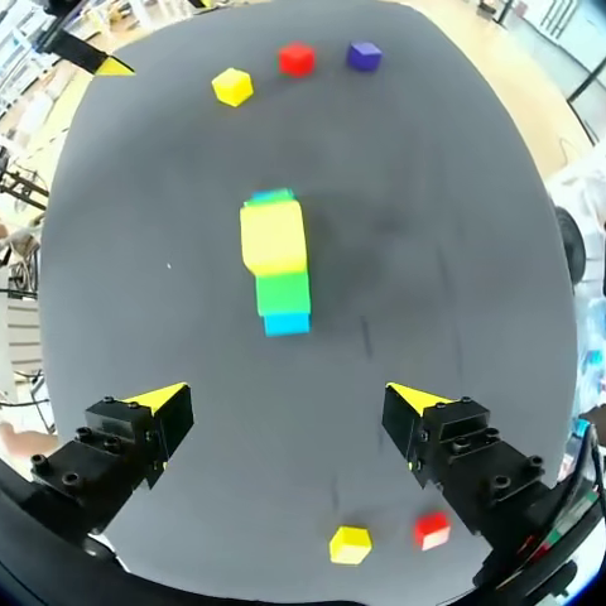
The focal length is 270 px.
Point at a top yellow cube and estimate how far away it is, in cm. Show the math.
Pixel: (273, 240)
Endpoints: (268, 205), (277, 275)
Size in pixels = √((277 - 268)² + (275 - 205)²) = 71 px
True size ≈ 3.6 cm
Distance = focal length × true size / size in pixels = 270 × 3.6 / 71 = 13.7 cm
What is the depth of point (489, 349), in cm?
19.9
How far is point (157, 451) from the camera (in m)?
0.069
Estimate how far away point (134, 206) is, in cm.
22.8
